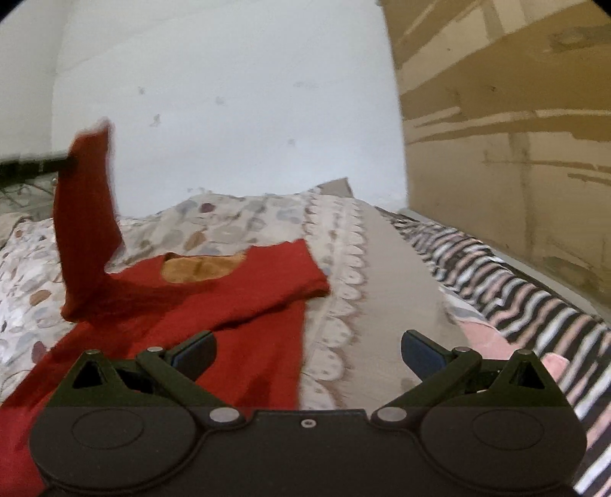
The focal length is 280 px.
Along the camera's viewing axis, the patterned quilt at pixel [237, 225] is 65 cm out.
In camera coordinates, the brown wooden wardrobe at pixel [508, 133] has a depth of 57 cm.
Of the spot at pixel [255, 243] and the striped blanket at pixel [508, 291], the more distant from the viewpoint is the spot at pixel [255, 243].
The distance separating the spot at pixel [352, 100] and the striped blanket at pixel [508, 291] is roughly 135 cm.
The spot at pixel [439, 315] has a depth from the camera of 32 cm.
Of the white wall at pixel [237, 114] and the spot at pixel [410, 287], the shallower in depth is the spot at pixel [410, 287].
